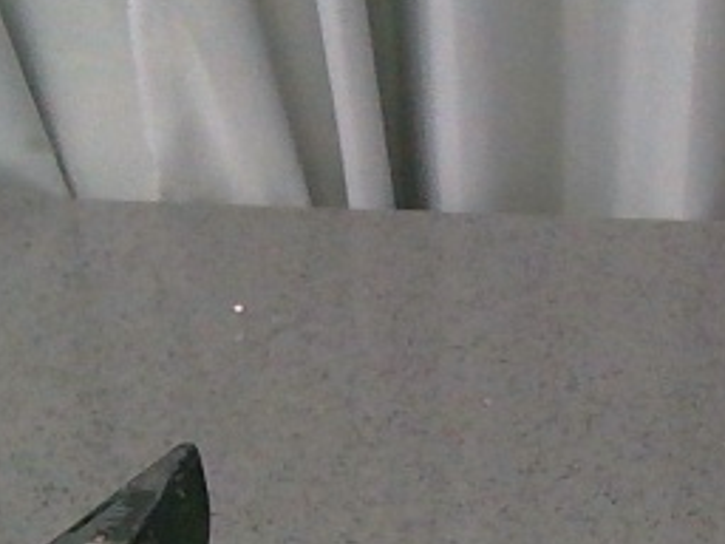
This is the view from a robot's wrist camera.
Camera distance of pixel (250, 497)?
Approx. 505 mm.

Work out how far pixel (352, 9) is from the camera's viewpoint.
Approx. 642 mm.

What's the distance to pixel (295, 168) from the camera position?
Approx. 732 mm.

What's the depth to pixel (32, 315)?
Approx. 639 mm.

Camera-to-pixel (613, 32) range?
Approx. 646 mm.

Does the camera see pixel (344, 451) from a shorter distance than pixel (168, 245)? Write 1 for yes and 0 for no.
1

